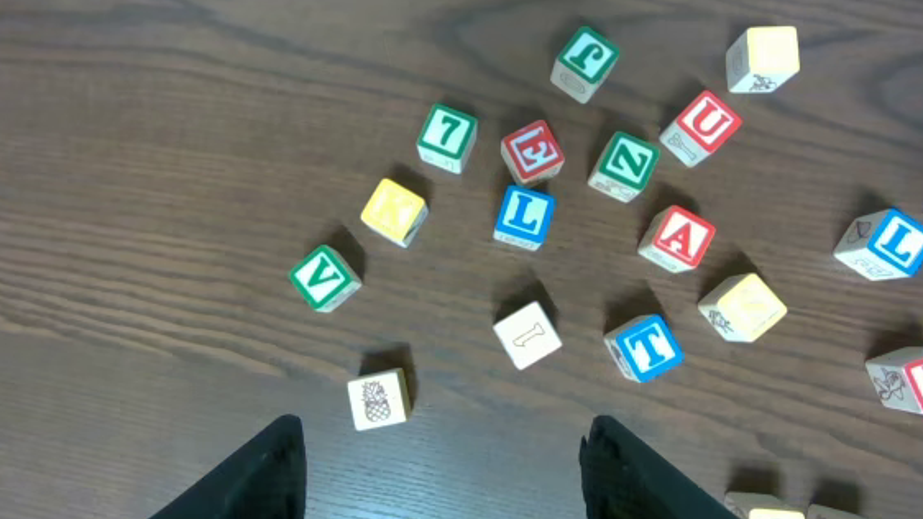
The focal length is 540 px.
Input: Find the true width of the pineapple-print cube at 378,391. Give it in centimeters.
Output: 3.5
